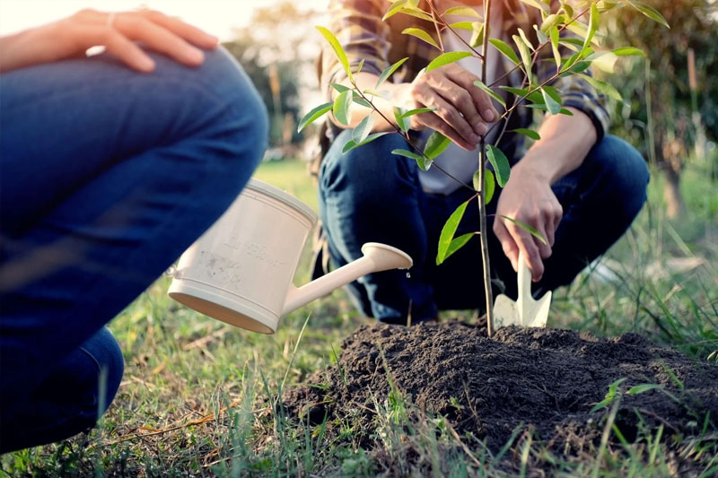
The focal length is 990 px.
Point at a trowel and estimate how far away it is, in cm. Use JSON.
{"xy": [522, 303], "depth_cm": 150.4}
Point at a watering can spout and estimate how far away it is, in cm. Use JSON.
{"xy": [348, 273], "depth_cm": 143.5}
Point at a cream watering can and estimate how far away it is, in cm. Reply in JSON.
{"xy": [263, 261], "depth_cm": 141.7}
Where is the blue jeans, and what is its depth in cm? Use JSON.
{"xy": [419, 222], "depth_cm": 167.2}
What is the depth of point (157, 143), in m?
1.135
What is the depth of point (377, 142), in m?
1.655
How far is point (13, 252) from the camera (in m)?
1.082
